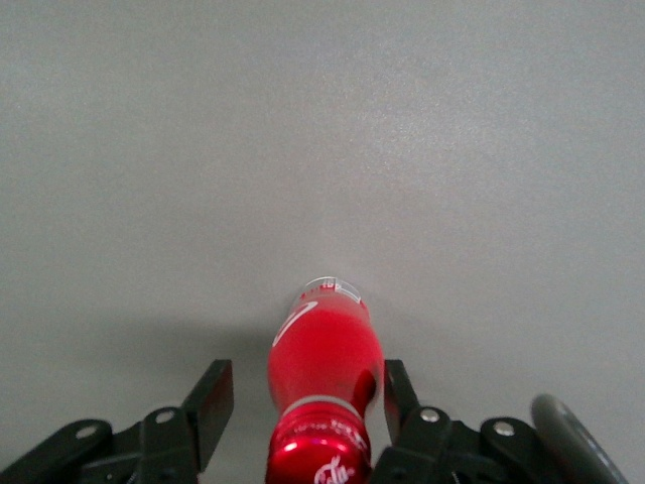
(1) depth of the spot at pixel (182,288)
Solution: The depth is 27.2cm.
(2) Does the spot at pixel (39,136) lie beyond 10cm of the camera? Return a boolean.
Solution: true
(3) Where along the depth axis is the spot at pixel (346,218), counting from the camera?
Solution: It's about 27.1cm away.
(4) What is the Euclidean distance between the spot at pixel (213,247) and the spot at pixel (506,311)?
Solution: About 21.2cm apart.
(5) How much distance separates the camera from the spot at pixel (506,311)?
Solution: I'd estimate 27.6cm.
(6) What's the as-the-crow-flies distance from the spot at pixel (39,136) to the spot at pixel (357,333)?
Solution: Best guess: 26.4cm.
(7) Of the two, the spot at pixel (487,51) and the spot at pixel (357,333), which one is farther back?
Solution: That would be the spot at pixel (487,51).
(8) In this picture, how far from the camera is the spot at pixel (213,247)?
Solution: That's 27.1cm.
